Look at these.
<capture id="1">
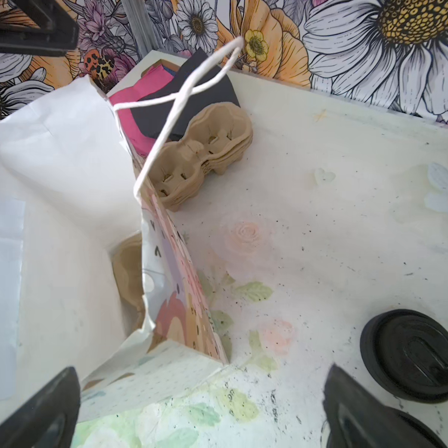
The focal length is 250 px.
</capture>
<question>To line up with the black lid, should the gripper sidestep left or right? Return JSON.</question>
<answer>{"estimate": "right"}</answer>
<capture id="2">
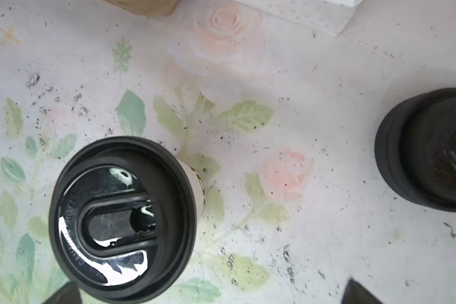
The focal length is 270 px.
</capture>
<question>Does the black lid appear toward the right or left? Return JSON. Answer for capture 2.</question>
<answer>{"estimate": "left"}</answer>
